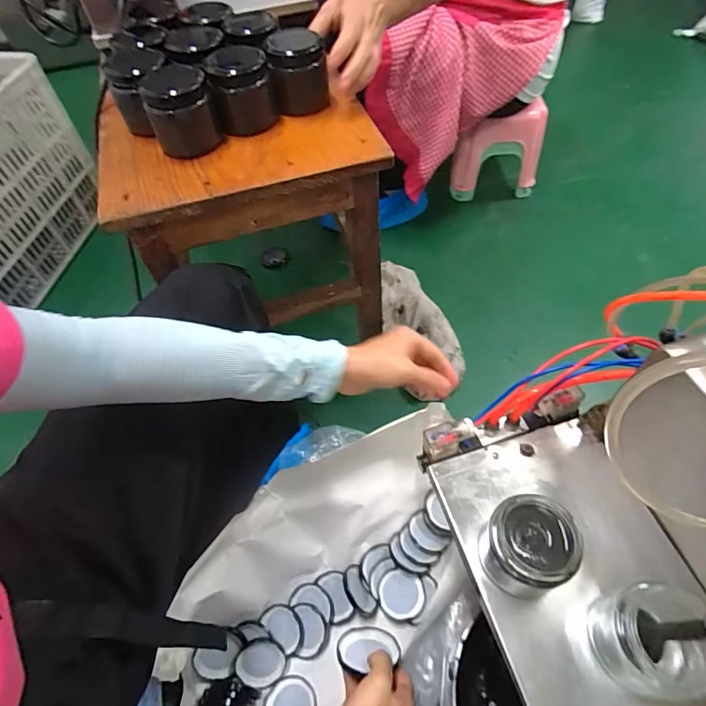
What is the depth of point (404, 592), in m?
0.62
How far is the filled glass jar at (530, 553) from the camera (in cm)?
35.9
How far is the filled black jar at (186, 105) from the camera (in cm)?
47.3
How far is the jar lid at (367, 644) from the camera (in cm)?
47.0
